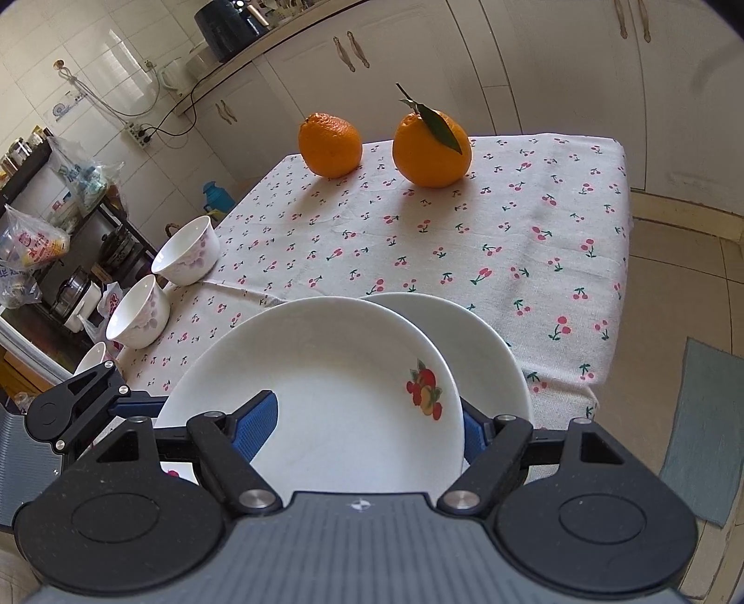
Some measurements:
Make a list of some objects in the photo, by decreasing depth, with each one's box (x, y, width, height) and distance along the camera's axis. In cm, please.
1. blue bottle: [203, 181, 33, 33], 165.9 cm
2. white kitchen cabinet: [196, 63, 106, 119], 142.4 cm
3. clear plastic bag: [101, 162, 27, 55], 114.4 cm
4. clear plastic bag: [79, 282, 44, 76], 111.6 cm
5. white kitchen cabinet: [266, 0, 228, 142], 91.4 cm
6. white floral bowl: [152, 216, 68, 70], 39.8 cm
7. orange fruit: [298, 113, 64, 65], 39.6 cm
8. white floral bowl: [74, 342, 40, 33], 39.4 cm
9. white floral bowl: [106, 275, 64, 74], 36.9 cm
10. orange fruit: [392, 112, 80, 76], 29.8 cm

